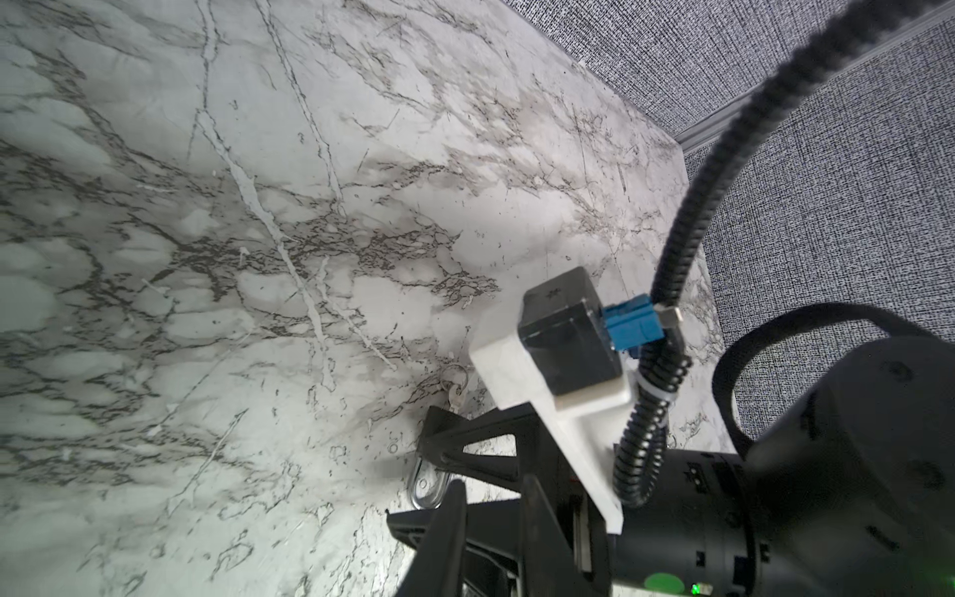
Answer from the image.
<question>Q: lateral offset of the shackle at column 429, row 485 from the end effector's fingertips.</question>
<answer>1.6 inches left</answer>
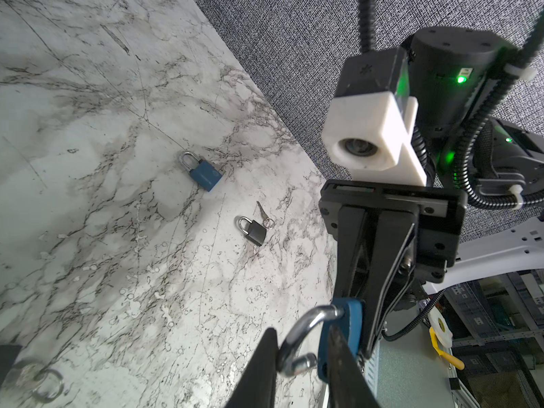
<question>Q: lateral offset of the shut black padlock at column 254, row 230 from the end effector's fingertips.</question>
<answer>2.7 inches left</answer>
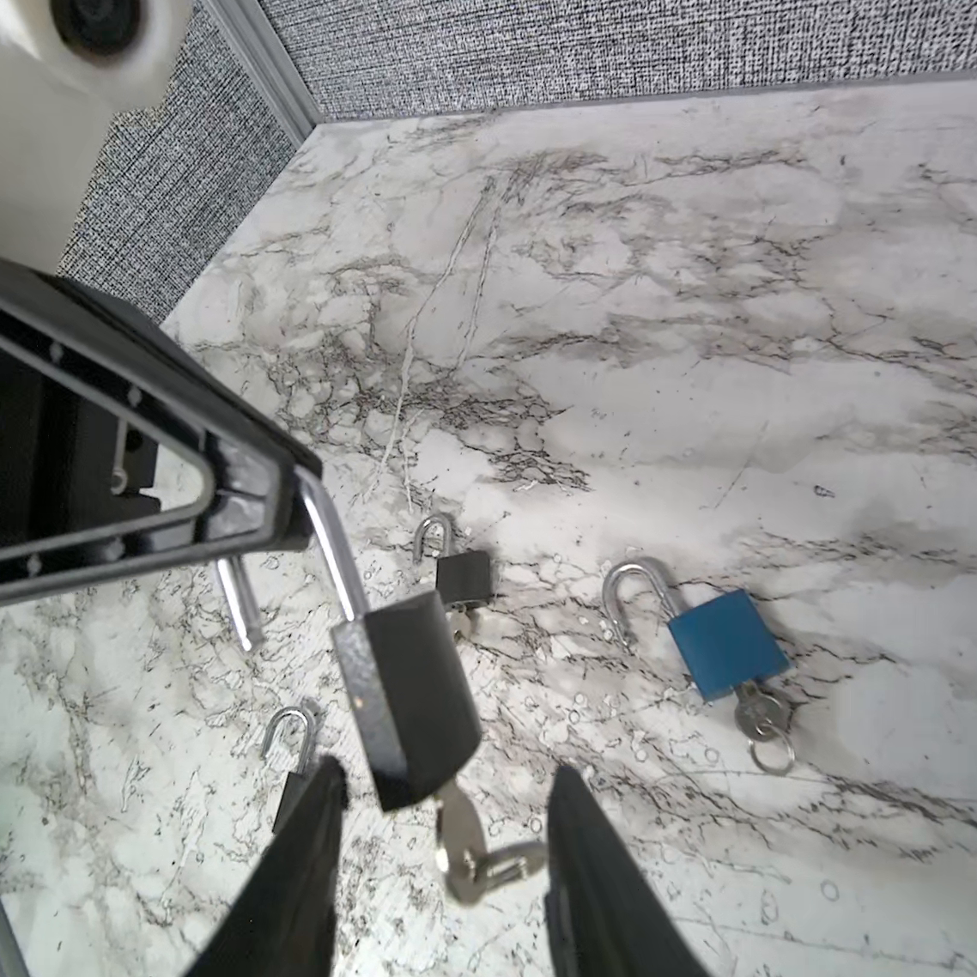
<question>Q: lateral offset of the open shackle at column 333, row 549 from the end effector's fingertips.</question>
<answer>0.7 inches left</answer>
